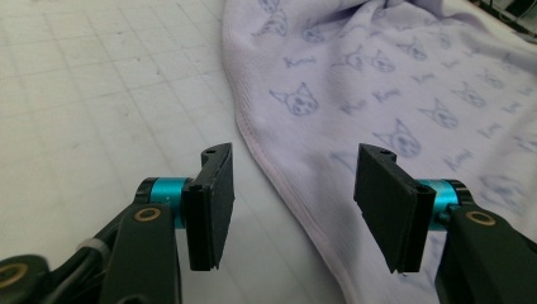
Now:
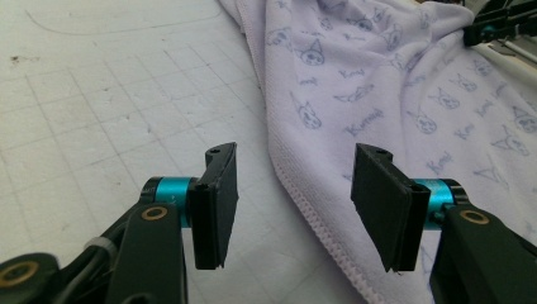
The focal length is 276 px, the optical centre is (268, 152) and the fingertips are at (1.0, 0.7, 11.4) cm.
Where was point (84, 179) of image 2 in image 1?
[94, 108]
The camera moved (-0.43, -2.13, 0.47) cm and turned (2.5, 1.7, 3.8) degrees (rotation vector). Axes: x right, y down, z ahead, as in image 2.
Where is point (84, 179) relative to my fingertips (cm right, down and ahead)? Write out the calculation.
Same point in image 1: (94, 108)
Lens distortion: small
With the camera's turn undone = (94, 108) rotated by (-2.5, -1.7, -3.8) degrees = (81, 132)
Parallax in y = 132 - 179 = -47 px
Pixels from centre = 132 - 152 = -20 px
Depth = (focal length * move down - pixels from centre * move ahead) / parallax = (276 * (-2.13) - (-20) * 0.47) / (-47) = (-587.88 - (-9.4)) / (-47) = -578.48 / (-47) = 12.3 cm
Right of the camera = (x - centre x) * depth / focal length = (84 - 268) * 12.3 / 276 = -8.2 cm
Down from the camera = (y - centre y) * depth / focal length = (179 - 152) * 12.3 / 276 = 1.2 cm
Offset = (right, down, depth) - fingertips = (-8.2, 1.2, 12.3) - (1.0, 0.7, 11.4) = (-9.2, 0.5, 0.9) cm
Between the fingers? no
